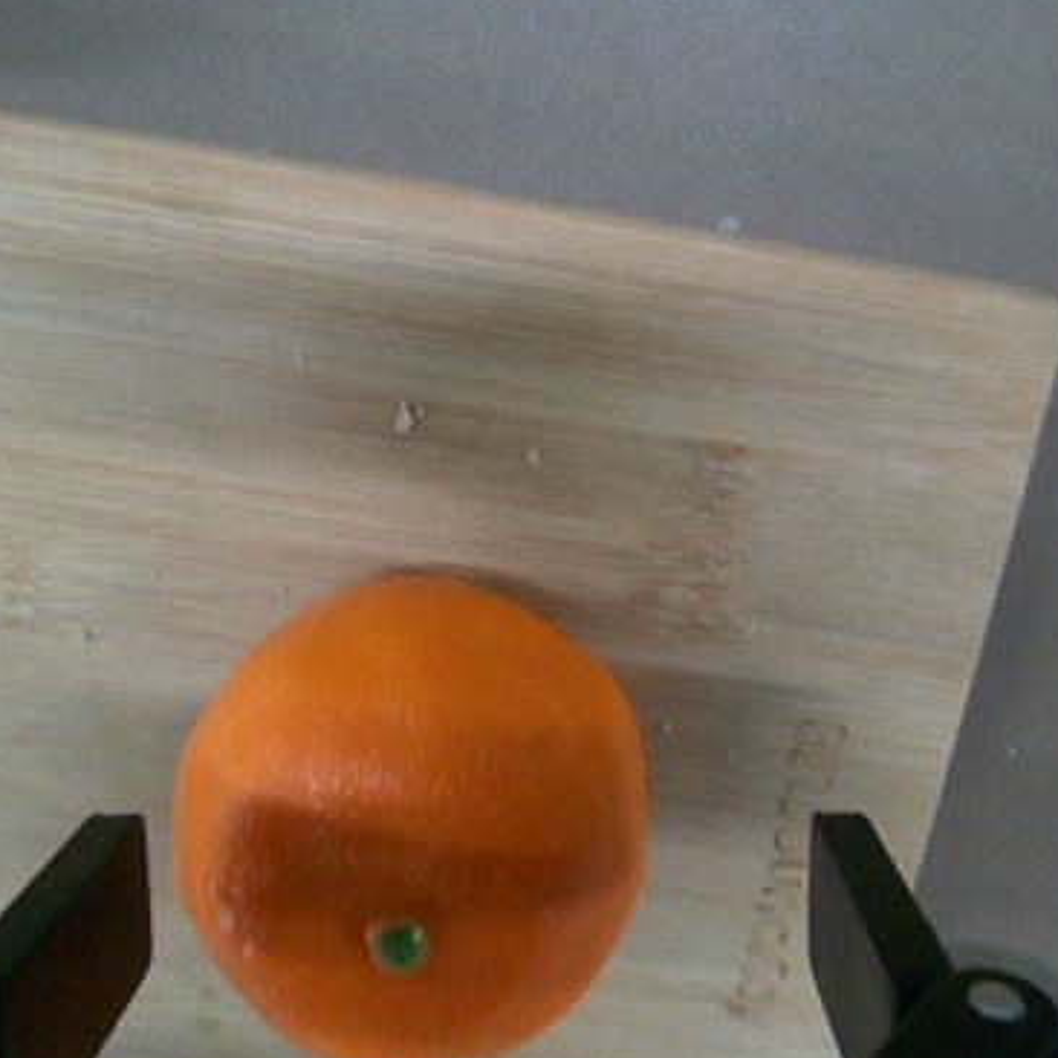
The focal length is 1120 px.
- quick one: does the cutting board at x=65, y=400 move right or left to get to the orange at x=411, y=799?
- right
- To put the orange at x=411, y=799 at the cutting board at x=65, y=400, which way in the frame must it move? Answer with up or down.
- up
- Is the orange at x=411, y=799 slimmer than 33 millimeters? True or false?
- false
